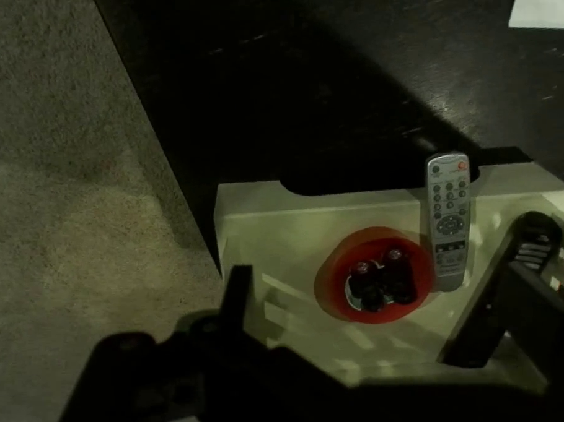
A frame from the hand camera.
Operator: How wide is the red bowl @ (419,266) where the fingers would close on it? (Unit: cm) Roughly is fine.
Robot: 12 centimeters
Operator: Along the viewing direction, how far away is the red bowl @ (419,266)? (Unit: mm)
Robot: 513 millimeters
